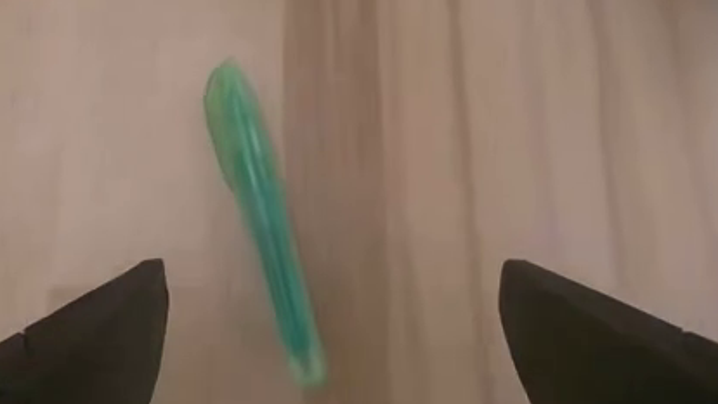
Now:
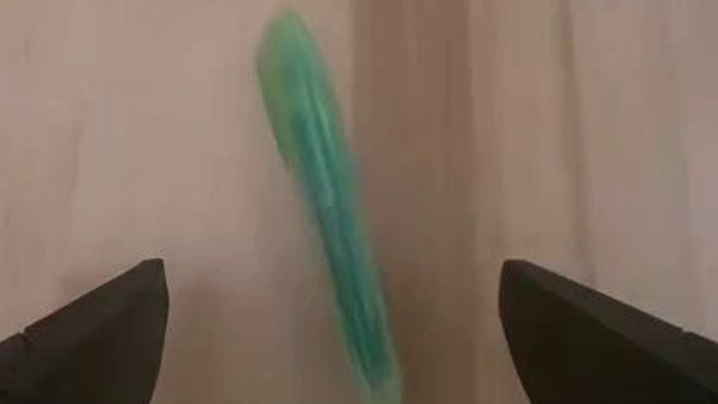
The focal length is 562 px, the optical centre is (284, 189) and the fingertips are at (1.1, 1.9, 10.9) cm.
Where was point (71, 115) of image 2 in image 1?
[51, 148]
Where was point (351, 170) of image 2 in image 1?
[281, 189]
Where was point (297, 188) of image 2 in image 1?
[238, 208]
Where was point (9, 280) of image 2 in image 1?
[6, 290]
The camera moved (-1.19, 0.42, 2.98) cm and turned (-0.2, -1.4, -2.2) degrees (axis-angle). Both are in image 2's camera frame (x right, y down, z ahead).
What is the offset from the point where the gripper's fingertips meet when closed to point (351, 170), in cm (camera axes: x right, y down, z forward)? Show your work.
In image 1: (281, 189)
Lens distortion: small
Corrected for the turn = (281, 189) rotated by (0.2, 1.4, 2.2) degrees = (295, 187)
Shift in x = 295 − 351 = -56 px
Pixels from centre = 295 − 284 = 11 px
Depth = (focal length × move right − pixels from centre × move ahead) / shift = (562 × (-1.19) − 11 × 2.98) / (-56) = (-668.78 − 32.78) / (-56) = -701.56 / (-56) = 12.5 cm
Right of the camera = (x − centre x) × depth / focal length = (351 − 284) × 12.5 / 562 = 1.5 cm
Down from the camera = (y − centre y) × depth / focal length = (170 − 189) × 12.5 / 562 = -0.4 cm
From the fingertips = (right, down, depth) − fingertips = (1.5, -0.4, 12.5) − (1.1, 1.9, 10.9) = (0.4, -2.3, 1.6) cm
Is that point where the fingertips would close? no
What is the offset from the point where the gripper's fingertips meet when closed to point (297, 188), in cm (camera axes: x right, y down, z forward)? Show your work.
In image 1: (238, 208)
Lens distortion: small
Corrected for the turn = (238, 208) rotated by (0.2, 1.4, 2.2) degrees = (251, 204)
Shift in x = 251 − 297 = -46 px
Pixels from centre = 251 − 284 = -33 px
Depth = (focal length × move right − pixels from centre × move ahead) / shift = (562 × (-1.19) − (-33) × 2.98) / (-46) = (-668.78 − (-98.34)) / (-46) = -570.44 / (-46) = 12.4 cm
Right of the camera = (x − centre x) × depth / focal length = (297 − 284) × 12.4 / 562 = 0.3 cm
Down from the camera = (y − centre y) × depth / focal length = (188 − 189) × 12.4 / 562 = 0.0 cm
From the fingertips = (right, down, depth) − fingertips = (0.3, 0.0, 12.4) − (1.1, 1.9, 10.9) = (-0.8, -1.9, 1.5) cm
Is that point where the fingertips would close? no
